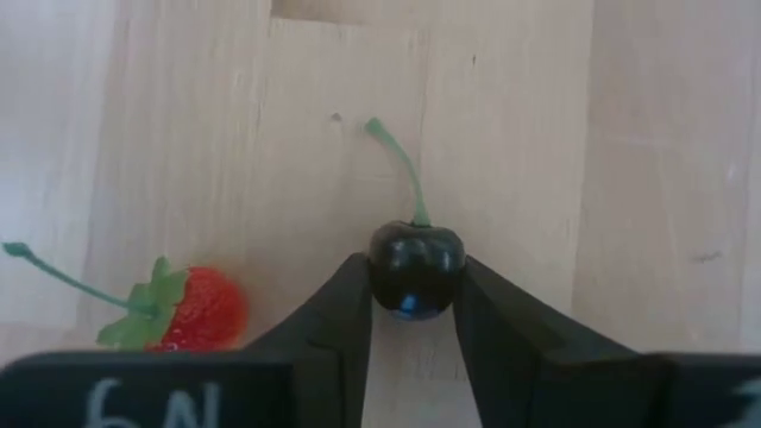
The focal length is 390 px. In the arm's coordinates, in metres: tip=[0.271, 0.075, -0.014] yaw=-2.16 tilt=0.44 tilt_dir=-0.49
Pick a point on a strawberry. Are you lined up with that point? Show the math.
Strawberry: pixel (194, 310)
Going straight down, the gripper lands at: (415, 277)
Offset right in the picture ~ -0.054 m
Offset up in the picture ~ -0.007 m
Picture right, in the arm's axes = (cos(yaw), sin(yaw)) = (cos(-2.16), sin(-2.16)) = (-0.556, -0.831)
Picture up, in the arm's axes = (-sin(yaw), cos(yaw)) = (0.831, -0.556)
Move = offset right * picture right + offset up * picture up = -0.054 * (-0.556, -0.831) + (-0.007) * (0.831, -0.556) = (0.024, 0.049) m
Target = tip + move = (0.271, 0.075) + (0.024, 0.049) = (0.295, 0.124) m
Length of the move = sqrt(0.024**2 + 0.049**2) = 0.055 m
Lined up (within 0.02 m)? 0.055 >= 0.02, so no
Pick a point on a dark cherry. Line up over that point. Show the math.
Dark cherry: pixel (414, 268)
Going straight down, the gripper lands at: (415, 277)
Offset right in the picture ~ -0.001 m
Offset up in the picture ~ 0.003 m
Picture right, in the arm's axes = (cos(yaw), sin(yaw)) = (cos(-2.16), sin(-2.16)) = (-0.556, -0.831)
Picture up, in the arm's axes = (-sin(yaw), cos(yaw)) = (0.831, -0.556)
Move = offset right * picture right + offset up * picture up = -0.001 * (-0.556, -0.831) + 0.003 * (0.831, -0.556) = (0.003, -0.001) m
Target = tip + move = (0.271, 0.075) + (0.003, -0.001) = (0.274, 0.074) m
Length of the move = sqrt(0.003**2 + (-0.001)**2) = 0.003 m
Lined up to begin with (within 0.02 m)? 0.003 < 0.02, so yes
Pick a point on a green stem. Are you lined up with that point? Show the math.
Green stem: pixel (420, 209)
Going straight down, the gripper lands at: (415, 277)
Offset right in the picture ~ 0.001 m
Offset up in the picture ~ 0.019 m
Picture right, in the arm's axes = (cos(yaw), sin(yaw)) = (cos(-2.16), sin(-2.16)) = (-0.556, -0.831)
Picture up, in the arm's axes = (-sin(yaw), cos(yaw)) = (0.831, -0.556)
Move = offset right * picture right + offset up * picture up = 0.001 * (-0.556, -0.831) + 0.019 * (0.831, -0.556) = (0.015, -0.011) m
Target = tip + move = (0.271, 0.075) + (0.015, -0.011) = (0.286, 0.064) m
Length of the move = sqrt(0.015**2 + (-0.011)**2) = 0.019 m
Lined up (within 0.02 m)? 0.019 < 0.02, so yes
